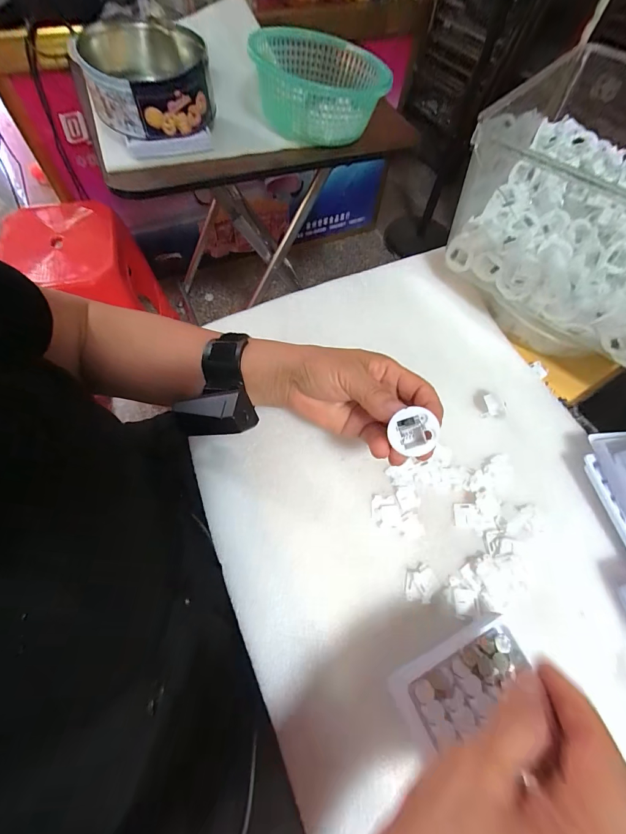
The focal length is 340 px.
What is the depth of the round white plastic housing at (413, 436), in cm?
23.3
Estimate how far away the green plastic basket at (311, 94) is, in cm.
60.9
